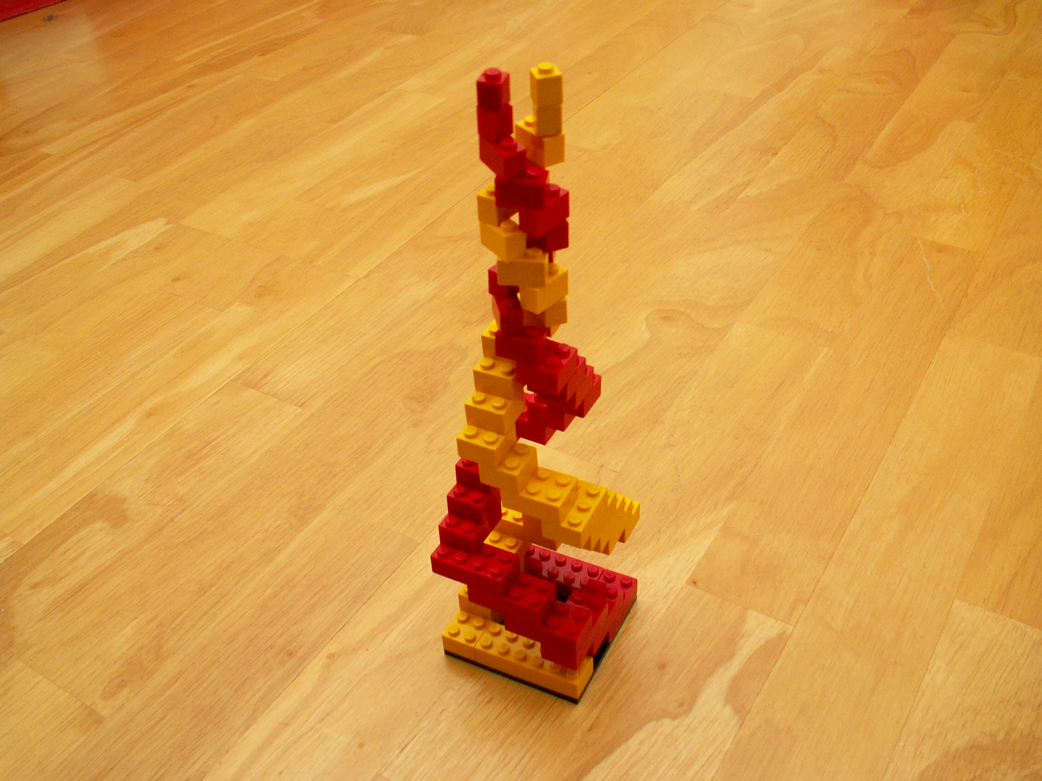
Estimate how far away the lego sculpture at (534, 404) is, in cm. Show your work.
Opposite edges: (553, 66), (522, 680)
Physical size ~ 22.8 cm
Apparent size = sqrt((553 - 522)**2 + (680 - 66)**2) = 615 px
Focal length ~ 1050 px
Depth = focal length * physical size / apparent size = 1050 * 22.8 / 615 = 38.9 cm
